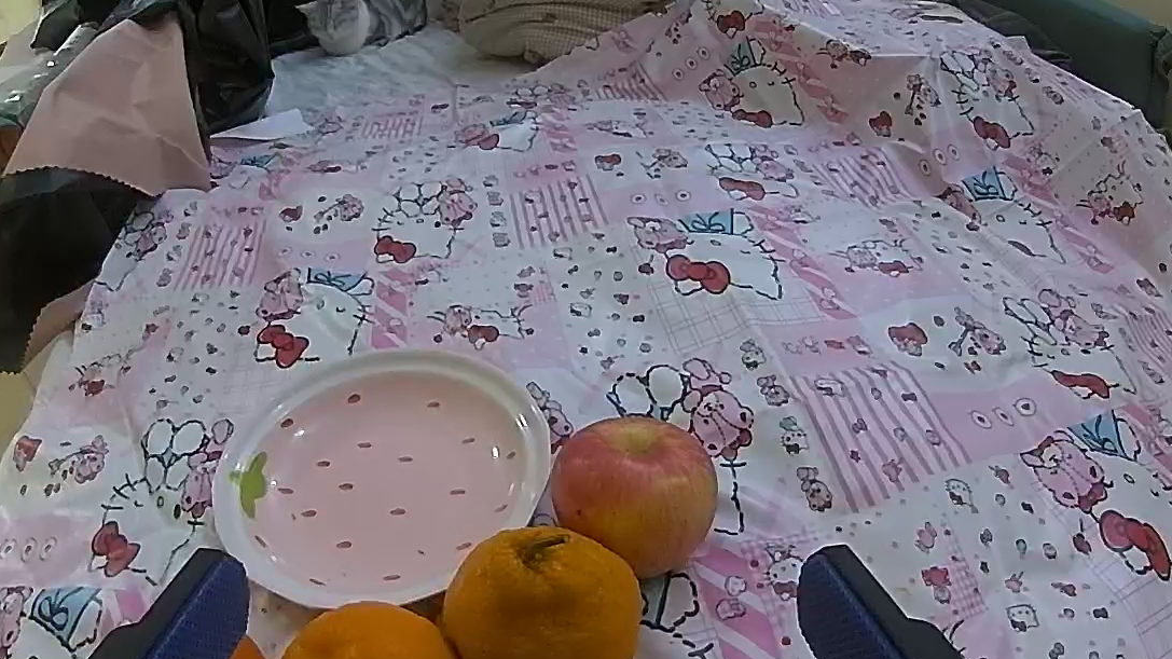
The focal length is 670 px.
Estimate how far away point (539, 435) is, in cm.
38.1
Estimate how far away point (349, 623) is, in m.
0.26
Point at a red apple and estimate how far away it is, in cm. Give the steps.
Position in the image: (632, 481)
Edges: (567, 441), (707, 533)
Size in pixels = √((707 - 567)² + (533 - 441)²) = 168 px
Physical size ≈ 8.2 cm
Depth = focal length × physical size / size in pixels = 670 × 8.2 / 168 = 32.7 cm
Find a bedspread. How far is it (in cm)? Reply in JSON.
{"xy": [942, 311], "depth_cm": 42.9}
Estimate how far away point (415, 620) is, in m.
0.26
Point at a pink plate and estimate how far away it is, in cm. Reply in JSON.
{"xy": [391, 462], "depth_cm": 40.5}
